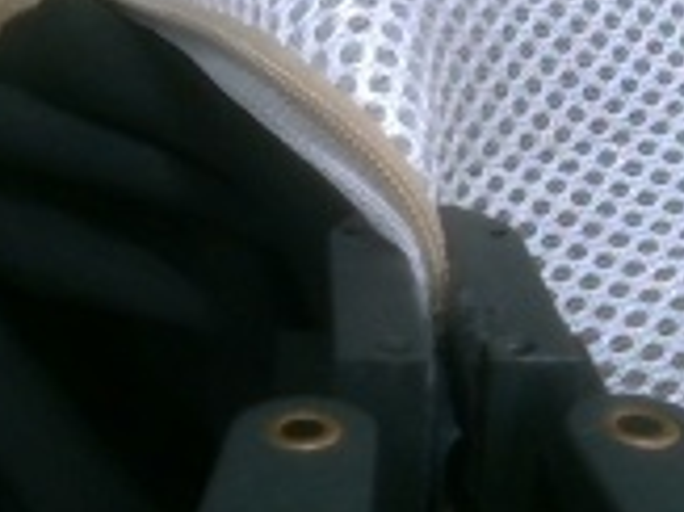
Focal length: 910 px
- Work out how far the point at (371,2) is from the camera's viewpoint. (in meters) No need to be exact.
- Roughly 0.13 meters
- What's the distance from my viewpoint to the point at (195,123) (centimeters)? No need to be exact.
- Roughly 13 centimeters
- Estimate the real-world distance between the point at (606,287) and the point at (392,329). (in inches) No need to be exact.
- Roughly 3 inches
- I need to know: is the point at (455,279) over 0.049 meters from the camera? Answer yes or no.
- Yes
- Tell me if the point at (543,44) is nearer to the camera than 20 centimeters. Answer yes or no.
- Yes
